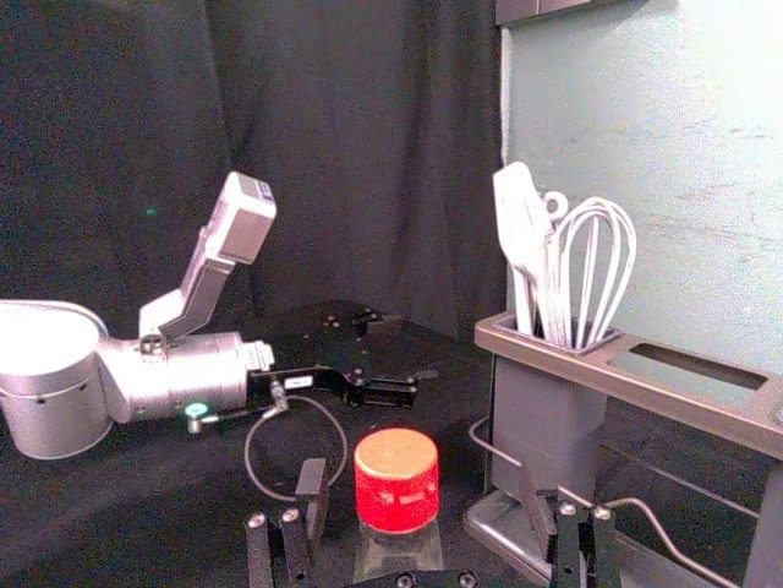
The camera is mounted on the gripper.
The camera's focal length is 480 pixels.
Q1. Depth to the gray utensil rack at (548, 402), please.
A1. Around 28.8 centimeters.

